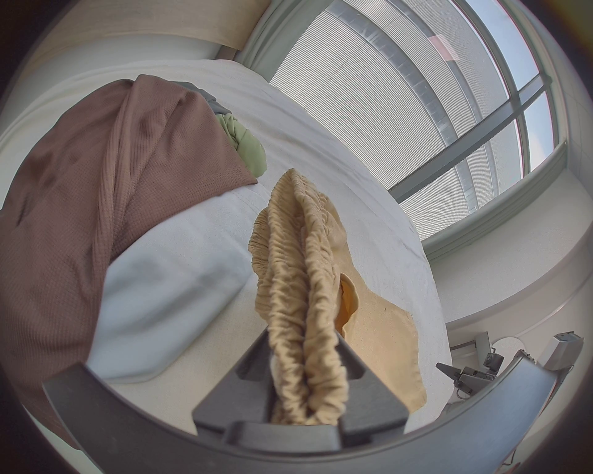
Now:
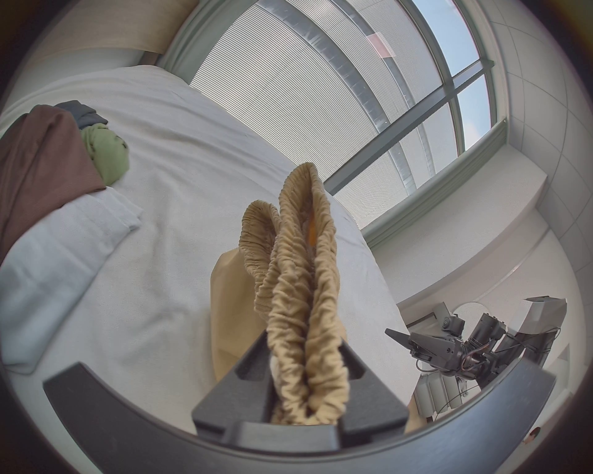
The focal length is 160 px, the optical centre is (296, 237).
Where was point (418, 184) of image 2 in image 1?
[480, 202]
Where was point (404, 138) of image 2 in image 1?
[472, 153]
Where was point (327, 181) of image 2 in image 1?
[391, 189]
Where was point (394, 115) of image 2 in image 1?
[462, 129]
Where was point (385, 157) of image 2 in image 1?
[451, 171]
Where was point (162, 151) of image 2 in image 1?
[280, 150]
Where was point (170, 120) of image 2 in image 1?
[273, 120]
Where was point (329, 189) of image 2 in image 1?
[394, 197]
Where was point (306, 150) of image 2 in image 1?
[376, 156]
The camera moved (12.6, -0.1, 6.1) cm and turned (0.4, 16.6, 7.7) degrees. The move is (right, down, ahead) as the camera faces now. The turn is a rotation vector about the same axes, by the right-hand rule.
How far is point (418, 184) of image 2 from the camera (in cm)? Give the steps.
Same point in image 1: (480, 202)
Lens distortion: too large to triangulate
Depth by eye ≈ 144.4 cm
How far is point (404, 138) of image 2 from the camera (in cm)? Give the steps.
Same point in image 1: (472, 153)
Lens distortion: too large to triangulate
Depth by eye ≈ 108.4 cm
